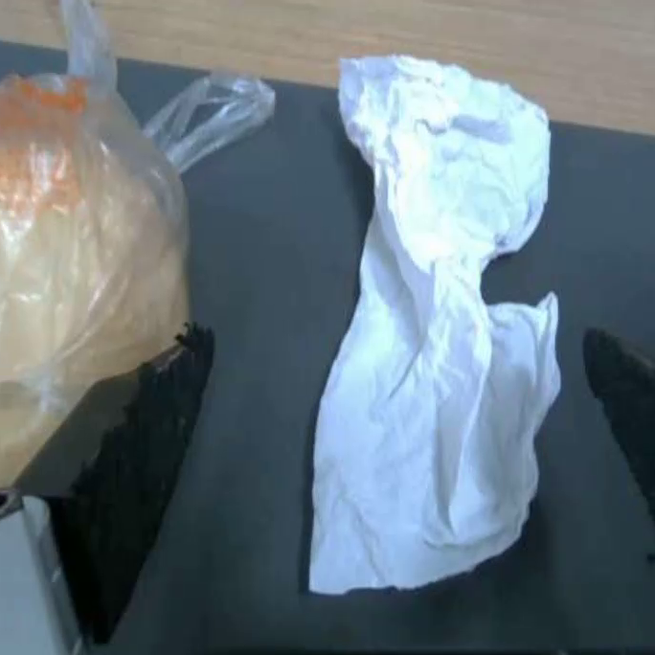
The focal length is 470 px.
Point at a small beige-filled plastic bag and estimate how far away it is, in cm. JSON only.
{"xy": [21, 268], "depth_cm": 9.4}
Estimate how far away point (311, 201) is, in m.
0.183
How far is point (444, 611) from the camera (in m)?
0.121
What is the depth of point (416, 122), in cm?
17.0
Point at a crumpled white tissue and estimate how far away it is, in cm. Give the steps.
Position in the image: (439, 326)
Endpoints: (350, 324), (555, 338)
Size in the image = sqrt((555 - 350)^2 + (338 - 324)^2) = 205 px
Actual size ≈ 6.6 cm
Distance = focal length * actual size / size in the image = 470 * 6.6 / 205 = 15.1 cm
